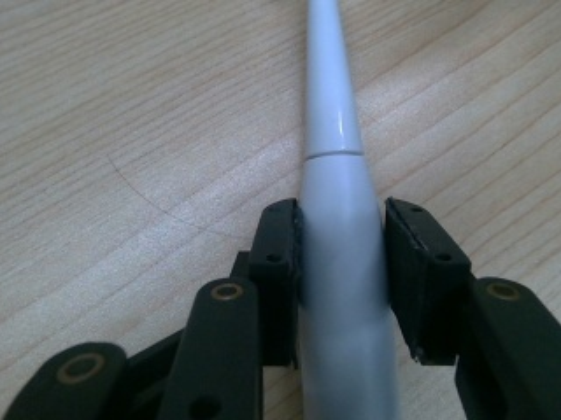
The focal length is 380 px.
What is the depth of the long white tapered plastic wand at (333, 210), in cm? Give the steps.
Real span ≈ 1.8 cm
Endpoints: (302, 211), (377, 209)
Span in pixels = √((377 - 302)² + (211 - 209)²) = 75 px
Distance = focal length × real span / span in pixels = 380 × 1.8 / 75 = 9.1 cm
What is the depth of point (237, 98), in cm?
11.4
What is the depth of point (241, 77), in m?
0.114
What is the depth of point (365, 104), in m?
0.116
